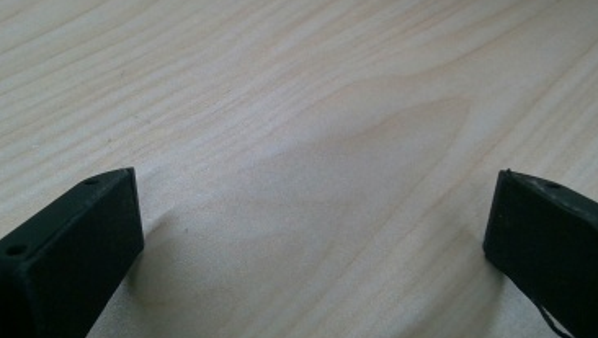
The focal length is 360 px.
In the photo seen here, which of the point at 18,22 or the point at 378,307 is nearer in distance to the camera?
the point at 378,307

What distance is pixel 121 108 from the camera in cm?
11.7

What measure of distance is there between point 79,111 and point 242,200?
6.5cm

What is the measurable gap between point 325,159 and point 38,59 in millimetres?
111

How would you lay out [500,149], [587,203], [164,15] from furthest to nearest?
[164,15] → [500,149] → [587,203]

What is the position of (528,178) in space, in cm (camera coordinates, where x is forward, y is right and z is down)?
(7.6, 4.8, 0.2)

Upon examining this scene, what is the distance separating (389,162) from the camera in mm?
112

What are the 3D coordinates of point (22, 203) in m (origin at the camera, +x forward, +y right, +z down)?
(0.102, -0.083, 0.010)

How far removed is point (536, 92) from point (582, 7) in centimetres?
5.0

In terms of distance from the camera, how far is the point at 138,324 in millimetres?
90

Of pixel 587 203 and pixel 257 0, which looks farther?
pixel 257 0

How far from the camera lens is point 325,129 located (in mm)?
116

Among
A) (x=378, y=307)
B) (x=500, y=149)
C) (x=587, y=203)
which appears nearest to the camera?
(x=587, y=203)

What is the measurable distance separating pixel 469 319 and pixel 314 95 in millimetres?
80

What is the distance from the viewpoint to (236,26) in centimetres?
13.4

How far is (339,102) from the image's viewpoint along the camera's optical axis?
12.1 cm

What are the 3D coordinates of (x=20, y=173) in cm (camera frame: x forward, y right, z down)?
(10.6, -8.7, 0.2)

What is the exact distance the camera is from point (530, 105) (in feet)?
0.402

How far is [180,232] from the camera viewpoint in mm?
100

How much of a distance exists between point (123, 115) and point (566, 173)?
142 mm

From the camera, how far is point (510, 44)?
0.438 feet

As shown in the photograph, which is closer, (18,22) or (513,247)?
(513,247)
